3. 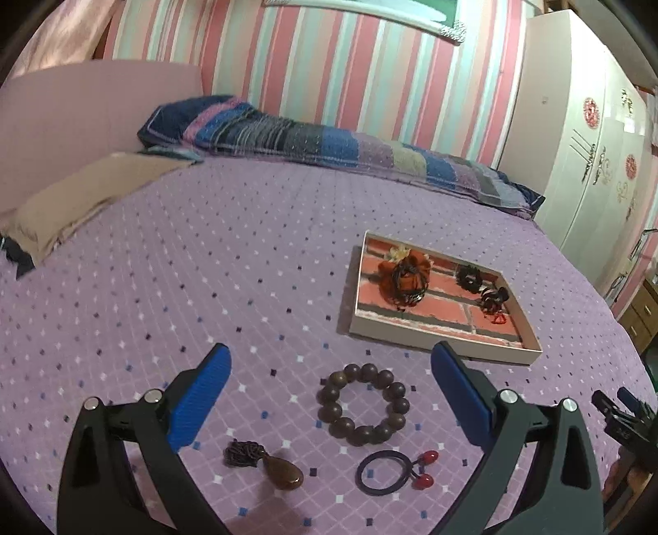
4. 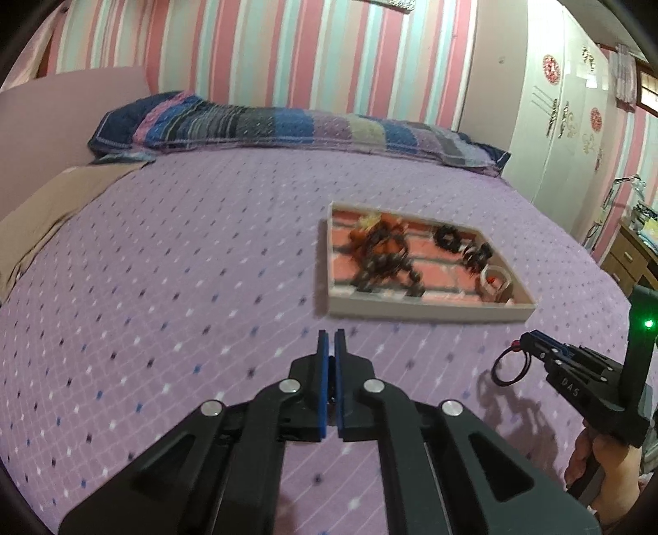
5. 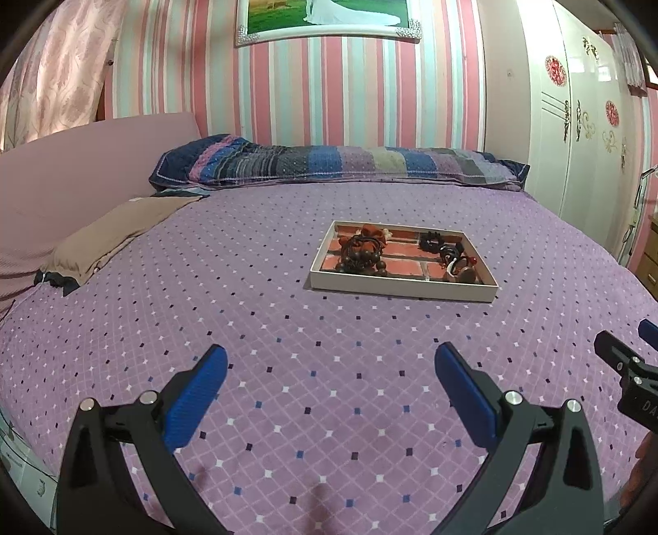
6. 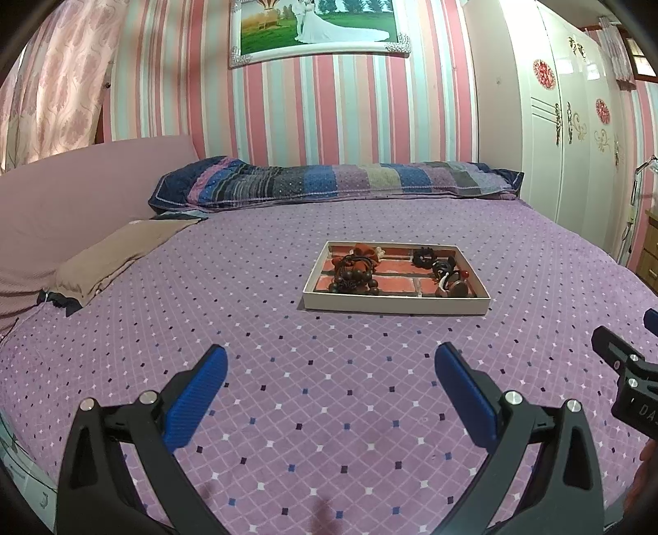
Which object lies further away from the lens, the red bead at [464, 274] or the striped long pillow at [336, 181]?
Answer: When the red bead at [464, 274] and the striped long pillow at [336, 181] are compared by camera distance, the farther is the striped long pillow.
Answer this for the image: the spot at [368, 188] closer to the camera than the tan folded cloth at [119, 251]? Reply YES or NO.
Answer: NO
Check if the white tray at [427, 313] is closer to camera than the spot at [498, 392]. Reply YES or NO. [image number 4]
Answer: NO
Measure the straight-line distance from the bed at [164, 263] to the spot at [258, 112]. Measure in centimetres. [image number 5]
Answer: The bed at [164, 263] and the spot at [258, 112] are 156.0 cm apart.
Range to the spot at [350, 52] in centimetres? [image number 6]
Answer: The spot at [350, 52] is at a depth of 132.9 cm.
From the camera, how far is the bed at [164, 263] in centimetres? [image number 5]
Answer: The camera is separated from the bed at [164, 263] by 52.2 cm.
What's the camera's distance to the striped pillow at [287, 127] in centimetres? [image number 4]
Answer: The distance from the camera to the striped pillow at [287, 127] is 92.0 cm.
